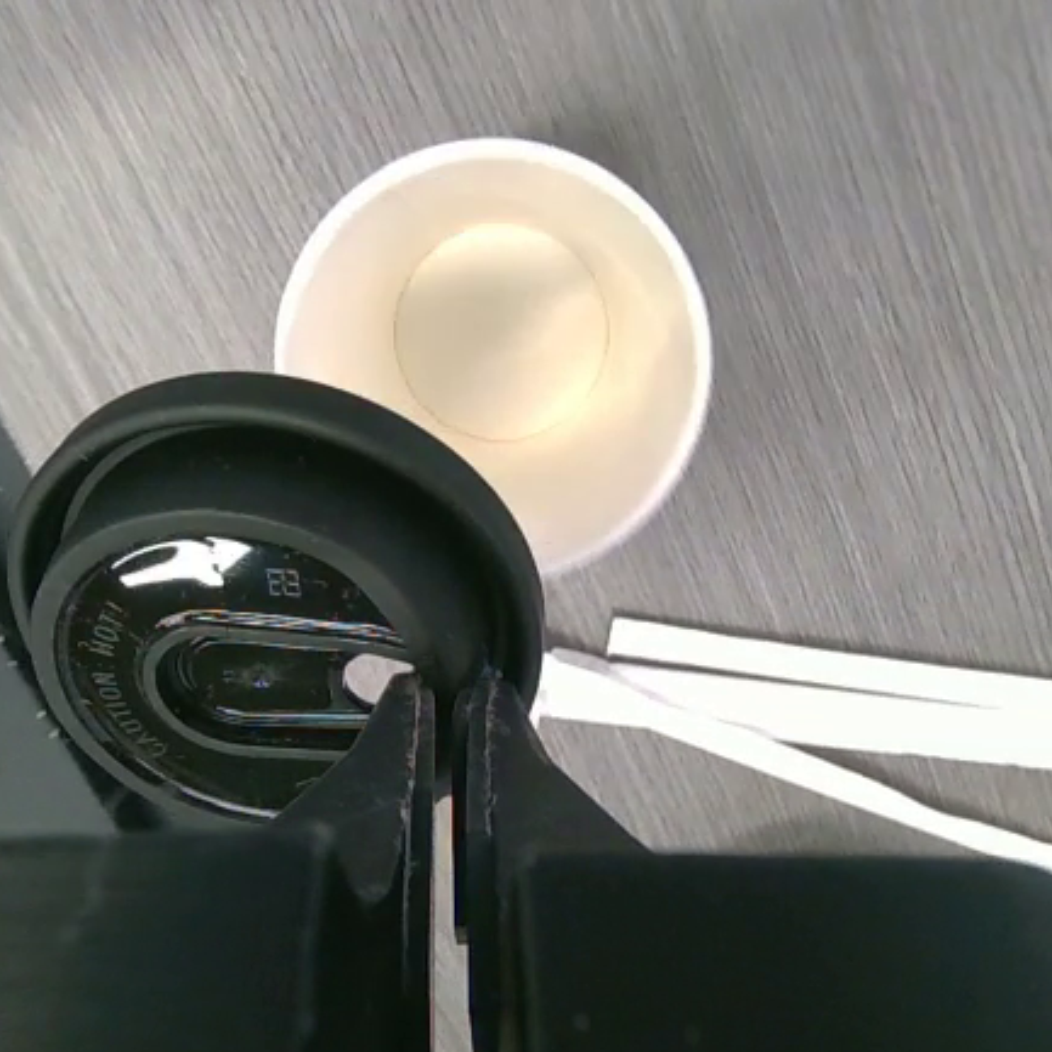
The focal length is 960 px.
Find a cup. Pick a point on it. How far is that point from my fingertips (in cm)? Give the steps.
Where the fingertips would meet: pixel (459, 697), depth ≈ 14.9 cm
Cup: pixel (491, 290), depth ≈ 27.4 cm
Ahead = object depth − fingertip depth = 27.4 − 14.9 = 12.5 cm
Right of the fingertips ≈ 0.7 cm
Down from the fingertips ≈ -10.2 cm
Straight-line distance = √(ahead² + right² + down²) = √(12.5² + 0.7² + (-10.2)²) = 16.1 cm
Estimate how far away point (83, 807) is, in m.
0.342
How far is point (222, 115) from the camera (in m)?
0.263
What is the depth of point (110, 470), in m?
0.135
